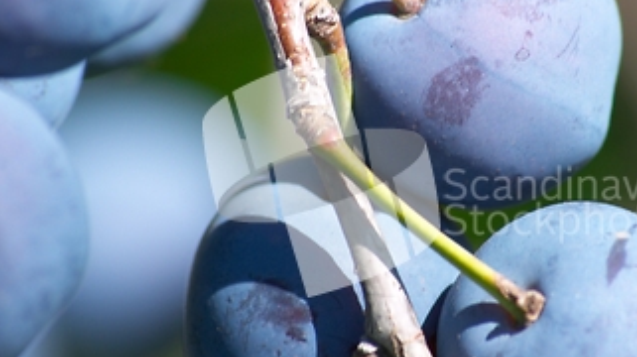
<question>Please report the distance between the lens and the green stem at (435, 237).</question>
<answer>Around 14.7 centimeters</answer>
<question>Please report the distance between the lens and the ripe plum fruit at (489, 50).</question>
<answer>Around 15.9 centimeters</answer>
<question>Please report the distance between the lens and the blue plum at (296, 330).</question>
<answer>Around 15.7 centimeters</answer>
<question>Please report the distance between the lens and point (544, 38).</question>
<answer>Around 16.1 centimeters</answer>
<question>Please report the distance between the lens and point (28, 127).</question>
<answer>Around 15.5 centimeters</answer>
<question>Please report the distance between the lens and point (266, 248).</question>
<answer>Around 16.0 centimeters</answer>
